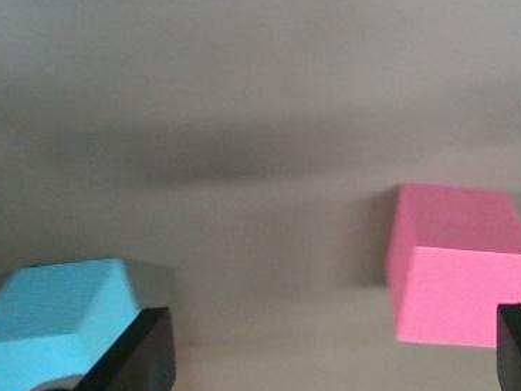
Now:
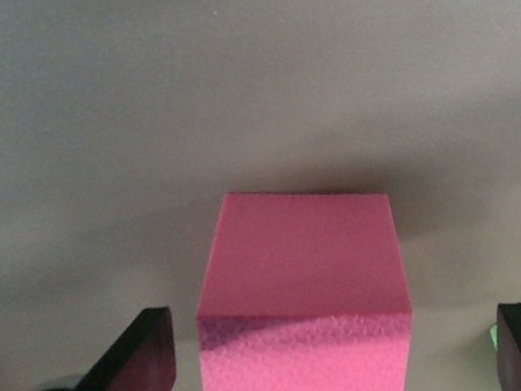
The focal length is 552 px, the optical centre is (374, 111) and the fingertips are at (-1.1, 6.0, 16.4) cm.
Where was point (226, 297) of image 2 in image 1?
[425, 235]
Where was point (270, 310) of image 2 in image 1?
[454, 245]
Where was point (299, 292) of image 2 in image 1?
[468, 238]
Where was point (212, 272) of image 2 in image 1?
[410, 223]
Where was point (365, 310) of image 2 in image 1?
[510, 251]
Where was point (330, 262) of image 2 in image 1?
[481, 225]
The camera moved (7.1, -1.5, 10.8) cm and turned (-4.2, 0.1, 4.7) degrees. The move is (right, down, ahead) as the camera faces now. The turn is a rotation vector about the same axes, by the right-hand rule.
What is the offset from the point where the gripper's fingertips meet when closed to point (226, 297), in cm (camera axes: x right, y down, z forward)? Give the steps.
Match in image 1: (425, 235)
Lens distortion: small
With the camera's turn undone = (425, 235) rotated by (4.2, -0.1, -4.7) degrees = (432, 189)
Disparity in x = 432 − 226 = 206 px
Pixels from centre = 432 − 374 = 58 px
Depth = (focal length × move right − pixels from centre × move ahead) / disparity = (552 × 7.1 − 58 × 10.8) / 206 = (3919.2 − 626.4) / 206 = 3292.8 / 206 = 16.0 cm
Right of the camera = (x − centre x) × depth / focal length = (226 − 374) × 16.0 / 552 = -4.3 cm
Down from the camera = (y − centre y) × depth / focal length = (297 − 111) × 16.0 / 552 = 5.4 cm
Offset = (right, down, depth) − fingertips = (-4.3, 5.4, 16.0) − (-1.1, 6.0, 16.4) = (-3.2, -0.6, -0.4) cm
Would the fingertips close on that exact spot? maybe
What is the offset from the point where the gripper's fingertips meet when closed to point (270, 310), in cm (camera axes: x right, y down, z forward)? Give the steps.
Match in image 1: (454, 245)
Lens distortion: small
With the camera's turn undone = (454, 245) rotated by (4.2, -0.1, -4.7) degrees = (461, 196)
Disparity in x = 461 − 270 = 191 px
Pixels from centre = 461 − 374 = 87 px
Depth = (focal length × move right − pixels from centre × move ahead) / disparity = (552 × 7.1 − 87 × 10.8) / 191 = (3919.2 − 939.6) / 191 = 2979.6 / 191 = 15.6 cm
Right of the camera = (x − centre x) × depth / focal length = (270 − 374) × 15.6 / 552 = -2.9 cm
Down from the camera = (y − centre y) × depth / focal length = (310 − 111) × 15.6 / 552 = 5.6 cm
Offset = (right, down, depth) − fingertips = (-2.9, 5.6, 15.6) − (-1.1, 6.0, 16.4) = (-1.8, -0.4, -0.8) cm
Would the fingertips close on that exact spot? yes
